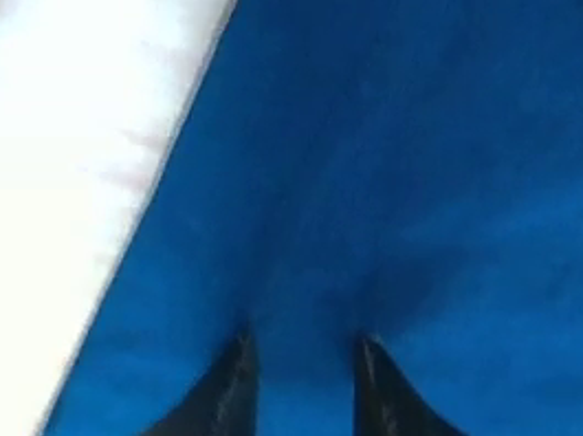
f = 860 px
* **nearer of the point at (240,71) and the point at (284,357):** the point at (240,71)
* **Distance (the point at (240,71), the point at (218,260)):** 3.3 centimeters
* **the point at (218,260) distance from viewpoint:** 14.1 centimeters
